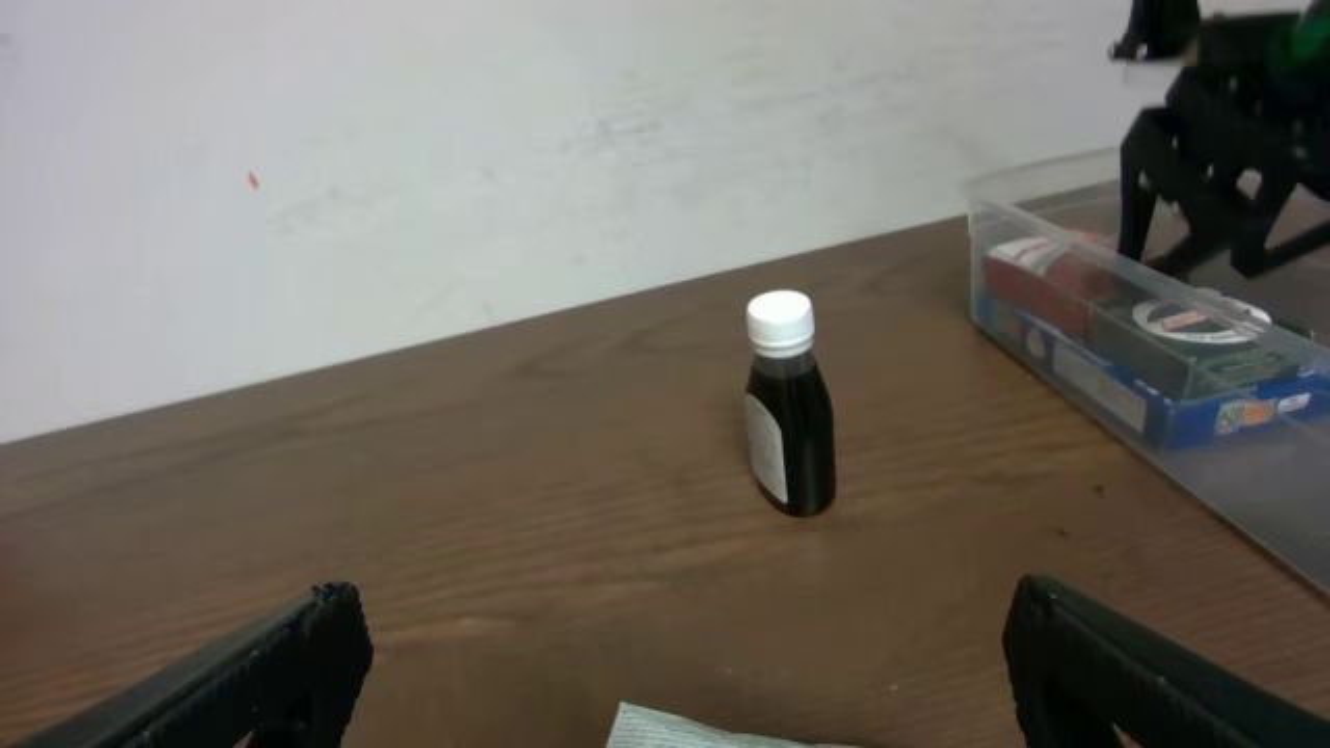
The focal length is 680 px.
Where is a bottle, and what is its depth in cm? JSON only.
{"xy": [786, 404], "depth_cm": 31.3}
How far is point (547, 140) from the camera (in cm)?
54.6
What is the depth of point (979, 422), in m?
0.39
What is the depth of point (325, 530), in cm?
40.1
